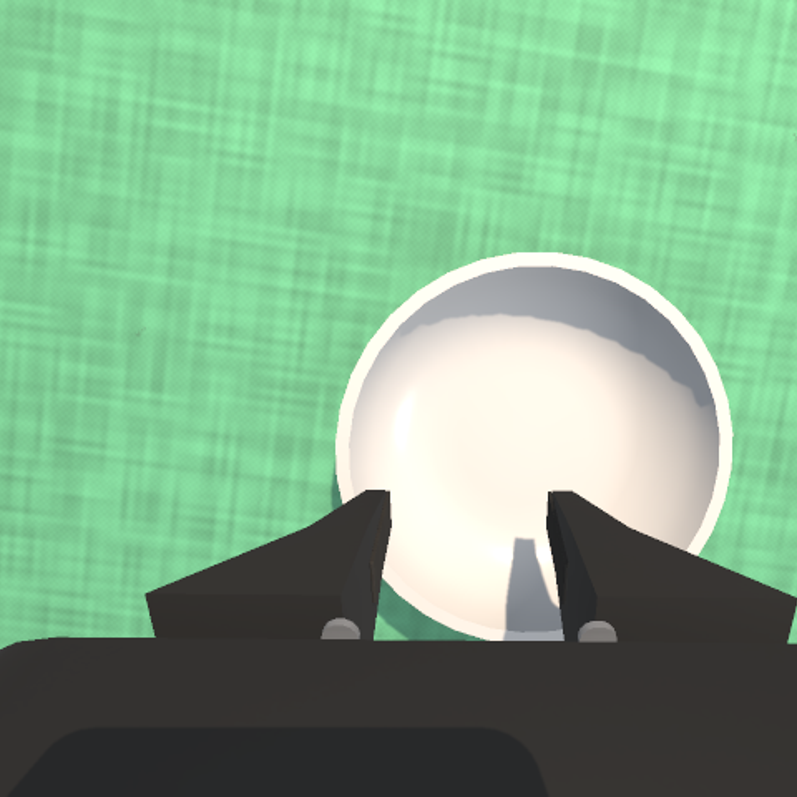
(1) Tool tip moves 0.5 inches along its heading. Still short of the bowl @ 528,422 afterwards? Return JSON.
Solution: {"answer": true}
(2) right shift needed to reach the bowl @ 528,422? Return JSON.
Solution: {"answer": true}
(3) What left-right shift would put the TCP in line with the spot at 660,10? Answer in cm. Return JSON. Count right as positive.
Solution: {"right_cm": 4.6}
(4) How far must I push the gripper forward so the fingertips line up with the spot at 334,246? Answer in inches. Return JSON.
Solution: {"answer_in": 1.6}
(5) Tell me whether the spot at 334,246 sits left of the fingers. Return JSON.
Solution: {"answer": true}
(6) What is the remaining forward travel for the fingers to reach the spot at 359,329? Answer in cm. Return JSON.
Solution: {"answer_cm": 3.5}
